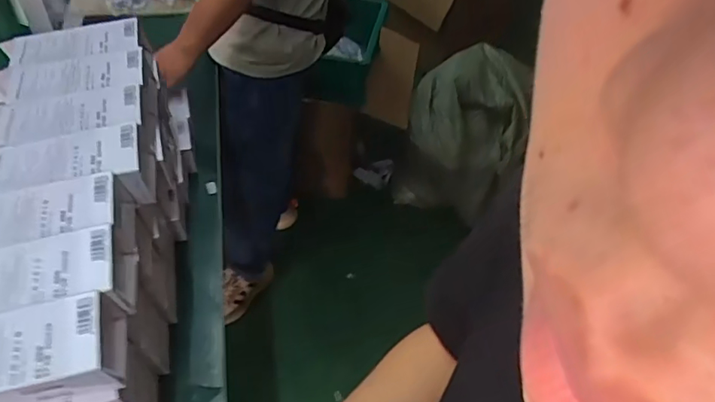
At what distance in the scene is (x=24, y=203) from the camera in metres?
0.544

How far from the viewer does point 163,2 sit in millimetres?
1166

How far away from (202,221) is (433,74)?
1004 mm

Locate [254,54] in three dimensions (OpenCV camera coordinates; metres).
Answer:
(-0.204, -0.289, 1.081)

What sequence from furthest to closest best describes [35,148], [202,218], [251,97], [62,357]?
1. [251,97]
2. [202,218]
3. [35,148]
4. [62,357]

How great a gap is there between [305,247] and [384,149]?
50.4 cm

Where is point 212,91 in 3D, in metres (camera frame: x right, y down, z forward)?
(-0.312, -0.236, 1.181)

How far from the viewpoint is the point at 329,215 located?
5.931ft

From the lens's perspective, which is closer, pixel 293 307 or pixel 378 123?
pixel 293 307

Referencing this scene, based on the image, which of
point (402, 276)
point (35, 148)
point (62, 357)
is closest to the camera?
point (62, 357)

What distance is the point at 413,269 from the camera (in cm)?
179.5

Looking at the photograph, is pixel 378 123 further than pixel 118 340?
Yes

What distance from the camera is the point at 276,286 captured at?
1.633 meters

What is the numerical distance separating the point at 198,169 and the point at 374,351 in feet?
3.275

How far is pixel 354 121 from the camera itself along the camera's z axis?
1.806 meters

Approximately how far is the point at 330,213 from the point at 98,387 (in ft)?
4.379

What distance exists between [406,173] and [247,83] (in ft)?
2.840

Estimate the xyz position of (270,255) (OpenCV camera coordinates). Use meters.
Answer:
(-0.258, 0.162, 1.623)

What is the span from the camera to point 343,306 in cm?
172.1

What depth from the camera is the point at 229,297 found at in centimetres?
154.7

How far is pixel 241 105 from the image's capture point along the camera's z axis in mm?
1291

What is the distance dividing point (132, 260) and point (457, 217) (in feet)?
4.417

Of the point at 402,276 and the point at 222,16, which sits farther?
the point at 402,276
